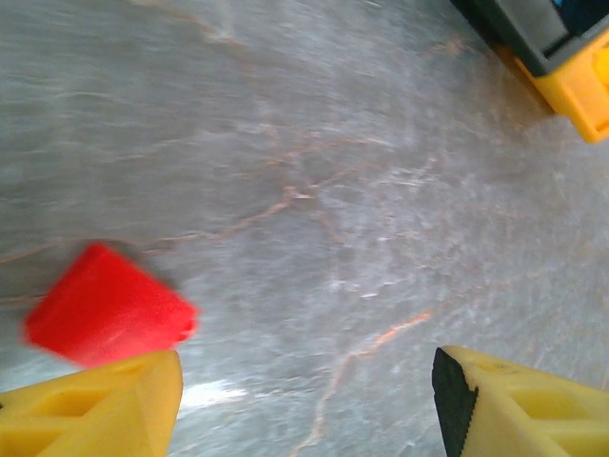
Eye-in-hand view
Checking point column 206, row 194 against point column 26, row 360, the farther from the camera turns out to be point column 206, row 194.
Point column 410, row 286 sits 22.5 cm from the camera.
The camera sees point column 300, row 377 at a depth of 17.8 cm.
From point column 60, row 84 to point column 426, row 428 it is 27.7 cm.
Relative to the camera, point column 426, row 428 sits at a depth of 25.2 cm.
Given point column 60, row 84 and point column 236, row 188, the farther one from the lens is point column 236, row 188.
